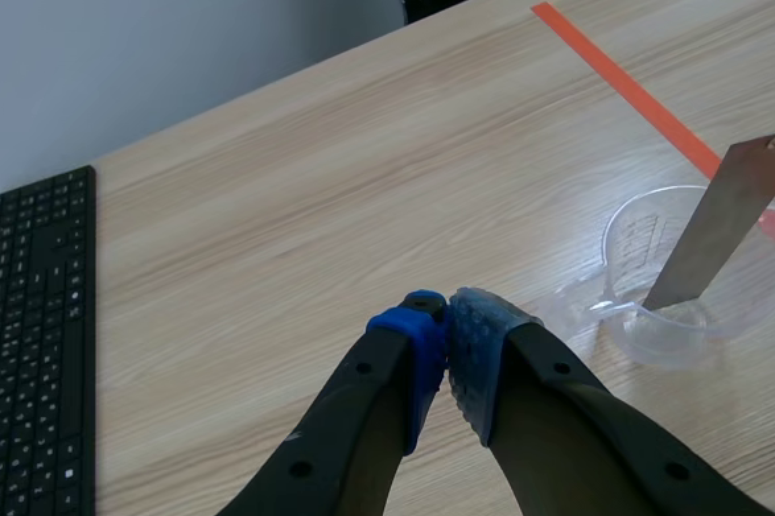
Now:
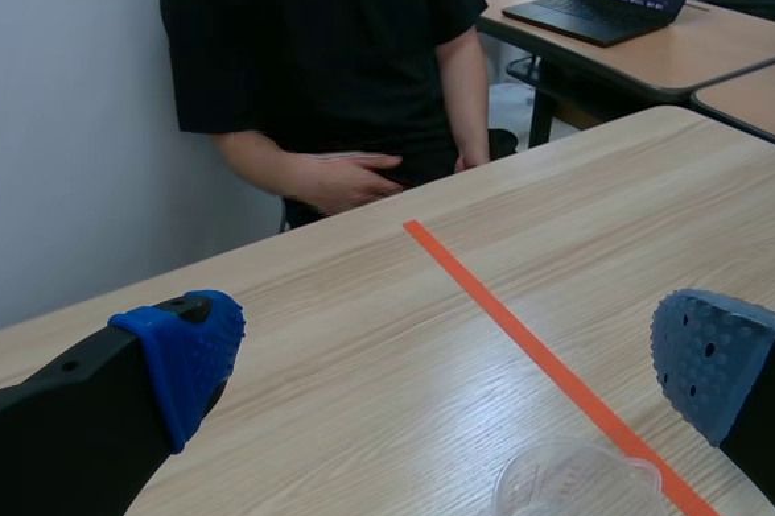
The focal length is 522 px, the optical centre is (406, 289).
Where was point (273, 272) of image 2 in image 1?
[396, 65]
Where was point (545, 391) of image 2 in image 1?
[677, 168]
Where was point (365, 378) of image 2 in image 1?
[486, 158]
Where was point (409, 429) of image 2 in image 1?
[529, 203]
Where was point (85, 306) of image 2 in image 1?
[227, 106]
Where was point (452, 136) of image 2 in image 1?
out of view
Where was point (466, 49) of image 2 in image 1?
out of view
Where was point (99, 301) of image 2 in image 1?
[239, 101]
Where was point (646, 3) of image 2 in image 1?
out of view
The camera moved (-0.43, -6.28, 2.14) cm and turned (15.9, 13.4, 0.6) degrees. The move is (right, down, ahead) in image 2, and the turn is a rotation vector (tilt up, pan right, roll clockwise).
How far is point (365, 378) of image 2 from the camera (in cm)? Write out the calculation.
In image 1: (486, 158)
Lens distortion: small
Corrected for the turn = (486, 158) rotated by (-15.9, -13.4, -0.6) degrees = (361, 306)
Shift in y = 306 - 378 = -72 px
Pixels from centre = 306 - 289 = 17 px
Depth = (focal length · move down - pixels from centre · move ahead) / shift = (522 · (-6.28) - 17 · 2.14) / (-72) = (-3278.16 - 36.38) / (-72) = -3314.54 / (-72) = 46.0 cm
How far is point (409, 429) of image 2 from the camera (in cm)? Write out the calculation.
In image 1: (529, 203)
Lens distortion: small
Corrected for the turn = (529, 203) rotated by (-15.9, -13.4, -0.6) degrees = (403, 349)
Shift in y = 349 - 429 = -80 px
Pixels from centre = 349 - 289 = 60 px
Depth = (focal length · move down - pixels from centre · move ahead) / shift = (522 · (-6.28) - 60 · 2.14) / (-80) = (-3278.16 - 128.4) / (-80) = -3406.56 / (-80) = 42.6 cm
